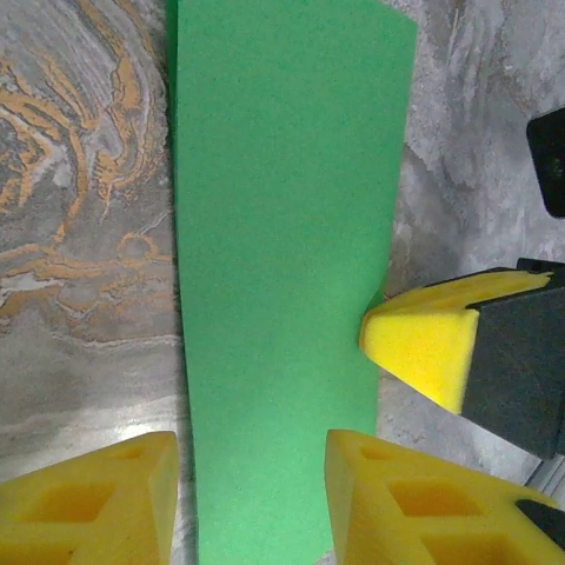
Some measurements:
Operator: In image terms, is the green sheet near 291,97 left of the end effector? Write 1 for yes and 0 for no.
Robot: 0
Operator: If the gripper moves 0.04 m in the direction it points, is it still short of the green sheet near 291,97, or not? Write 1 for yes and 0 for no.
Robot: 1
